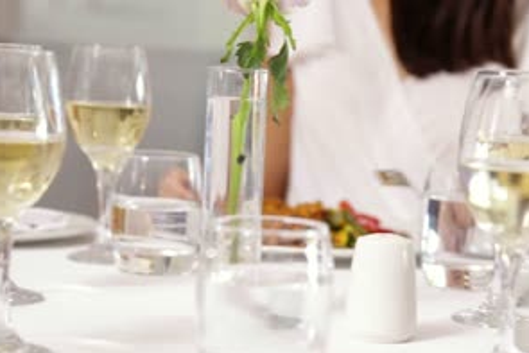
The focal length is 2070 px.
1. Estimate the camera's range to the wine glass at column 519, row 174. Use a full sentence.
The scene depth at the wine glass at column 519, row 174 is 1.36 m.
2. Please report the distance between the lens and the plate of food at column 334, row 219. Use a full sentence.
The plate of food at column 334, row 219 sits 1.91 m from the camera.
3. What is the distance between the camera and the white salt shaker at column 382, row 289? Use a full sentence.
The distance from the camera to the white salt shaker at column 382, row 289 is 1.50 m.
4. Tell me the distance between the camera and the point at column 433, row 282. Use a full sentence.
The point at column 433, row 282 has a depth from the camera of 1.74 m.
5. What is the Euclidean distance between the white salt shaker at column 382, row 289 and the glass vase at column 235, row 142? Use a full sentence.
Going straight from the white salt shaker at column 382, row 289 to the glass vase at column 235, row 142 covers 0.18 m.
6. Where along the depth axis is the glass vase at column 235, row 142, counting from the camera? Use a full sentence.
The photo places the glass vase at column 235, row 142 at a depth of 1.59 m.
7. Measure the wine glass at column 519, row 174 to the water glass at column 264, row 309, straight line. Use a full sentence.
The 3D distance between the wine glass at column 519, row 174 and the water glass at column 264, row 309 comes to 0.21 m.
